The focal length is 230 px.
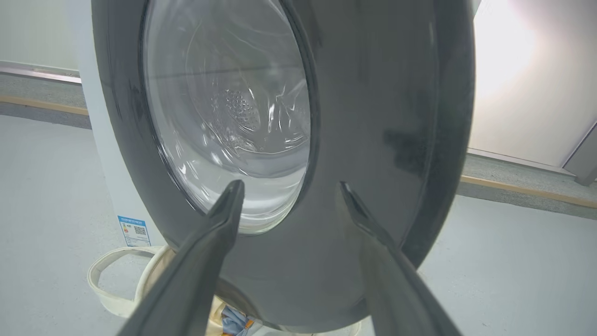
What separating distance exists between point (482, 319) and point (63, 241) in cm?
115.8

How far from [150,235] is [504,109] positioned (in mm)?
1693

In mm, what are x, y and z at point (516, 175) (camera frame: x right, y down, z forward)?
(1208, 74, 1216)

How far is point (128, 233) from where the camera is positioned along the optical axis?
544 mm

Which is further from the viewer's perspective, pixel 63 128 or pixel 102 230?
pixel 63 128

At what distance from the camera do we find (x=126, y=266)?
22.15 inches

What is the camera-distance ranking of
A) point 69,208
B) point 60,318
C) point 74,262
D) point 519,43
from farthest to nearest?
1. point 519,43
2. point 69,208
3. point 74,262
4. point 60,318

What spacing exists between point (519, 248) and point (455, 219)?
253mm

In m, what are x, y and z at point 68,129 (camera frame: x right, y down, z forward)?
(-1.166, -0.167, 1.115)

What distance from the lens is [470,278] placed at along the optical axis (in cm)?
71.5

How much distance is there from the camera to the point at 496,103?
1.205 m

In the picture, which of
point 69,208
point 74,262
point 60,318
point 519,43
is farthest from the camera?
point 519,43

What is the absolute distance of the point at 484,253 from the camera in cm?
82.7

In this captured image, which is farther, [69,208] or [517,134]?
[517,134]

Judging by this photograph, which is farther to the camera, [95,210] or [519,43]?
[519,43]

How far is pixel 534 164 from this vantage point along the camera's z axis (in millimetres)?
1313

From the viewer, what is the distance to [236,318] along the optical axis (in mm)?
348

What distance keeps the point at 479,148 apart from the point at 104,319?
177.8cm

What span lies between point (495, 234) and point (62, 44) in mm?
2217

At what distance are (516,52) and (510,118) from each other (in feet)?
1.152

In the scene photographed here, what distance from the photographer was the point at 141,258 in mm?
583

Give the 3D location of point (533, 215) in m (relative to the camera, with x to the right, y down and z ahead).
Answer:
(1.209, 0.272, 1.115)

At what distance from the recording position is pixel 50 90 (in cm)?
111.6
